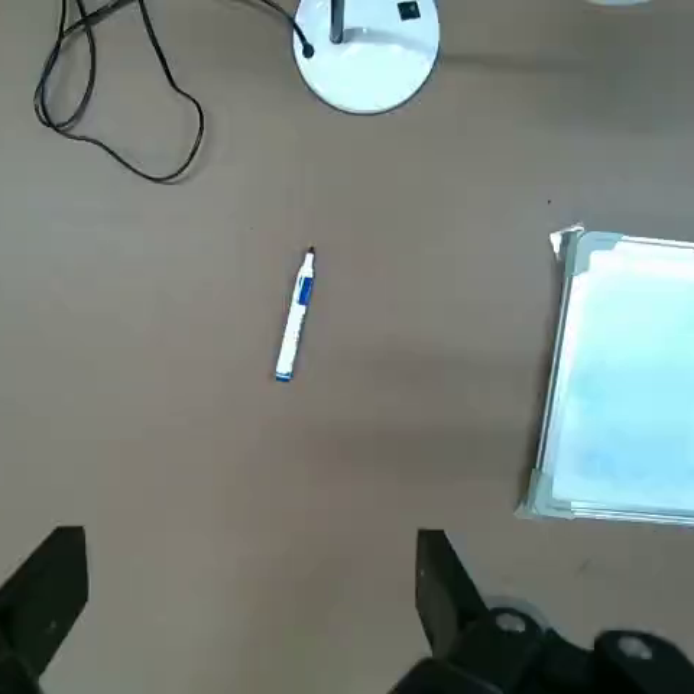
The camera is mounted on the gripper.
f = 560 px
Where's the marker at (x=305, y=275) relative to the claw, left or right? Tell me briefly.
Hmm, right.
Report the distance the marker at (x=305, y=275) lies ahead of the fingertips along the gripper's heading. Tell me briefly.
Looks like 408 millimeters.
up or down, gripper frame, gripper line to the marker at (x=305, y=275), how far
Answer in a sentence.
Offset is 78 millimeters up.
